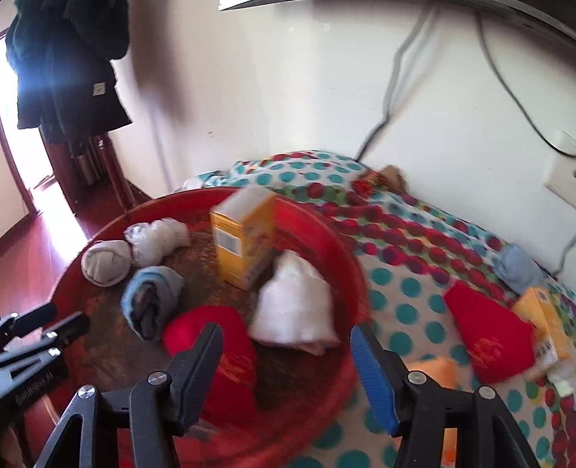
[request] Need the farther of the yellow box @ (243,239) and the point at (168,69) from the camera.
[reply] point at (168,69)
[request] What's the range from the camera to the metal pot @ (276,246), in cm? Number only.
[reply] Not in view
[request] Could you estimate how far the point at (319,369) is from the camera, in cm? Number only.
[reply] 17.8
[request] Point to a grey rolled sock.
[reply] (105,264)
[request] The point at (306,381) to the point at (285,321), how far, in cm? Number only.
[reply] 5.3
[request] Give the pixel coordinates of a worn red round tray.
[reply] (354,278)
